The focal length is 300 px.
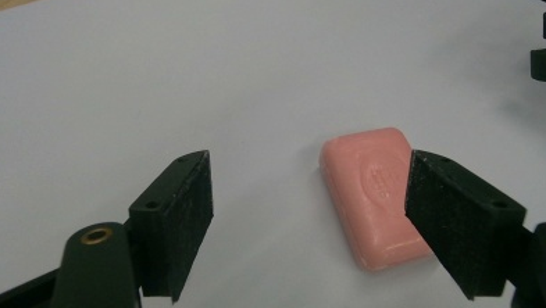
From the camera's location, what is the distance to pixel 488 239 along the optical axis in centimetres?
6.6

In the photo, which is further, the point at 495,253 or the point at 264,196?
the point at 264,196

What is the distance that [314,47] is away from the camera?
0.268 meters

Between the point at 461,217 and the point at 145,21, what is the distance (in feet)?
0.997

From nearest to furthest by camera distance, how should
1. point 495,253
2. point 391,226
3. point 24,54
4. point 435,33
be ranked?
1. point 495,253
2. point 391,226
3. point 24,54
4. point 435,33

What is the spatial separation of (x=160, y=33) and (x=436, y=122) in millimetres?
247

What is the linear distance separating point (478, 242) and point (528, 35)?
325mm

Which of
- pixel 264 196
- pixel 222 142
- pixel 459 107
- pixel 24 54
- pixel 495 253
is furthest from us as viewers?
pixel 24 54

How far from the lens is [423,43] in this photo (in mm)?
276

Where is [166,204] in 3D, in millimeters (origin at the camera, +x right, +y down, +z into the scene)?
(-25, 12, 70)

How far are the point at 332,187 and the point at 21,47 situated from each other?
28.7 cm

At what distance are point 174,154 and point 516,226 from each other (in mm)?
183

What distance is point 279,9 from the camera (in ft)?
0.986

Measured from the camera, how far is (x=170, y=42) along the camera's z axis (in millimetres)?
268

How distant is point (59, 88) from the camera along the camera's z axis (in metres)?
0.234

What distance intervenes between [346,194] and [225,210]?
0.072 m

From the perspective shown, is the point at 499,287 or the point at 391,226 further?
the point at 391,226

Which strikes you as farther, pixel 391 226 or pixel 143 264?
pixel 391 226

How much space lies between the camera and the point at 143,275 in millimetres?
71

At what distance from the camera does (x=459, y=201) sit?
0.246ft

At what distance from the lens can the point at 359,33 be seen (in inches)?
11.08

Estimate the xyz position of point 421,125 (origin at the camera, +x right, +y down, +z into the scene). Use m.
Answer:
(0.111, -0.021, 0.222)

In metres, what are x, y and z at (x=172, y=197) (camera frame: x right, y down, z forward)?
(-0.024, 0.011, 0.073)
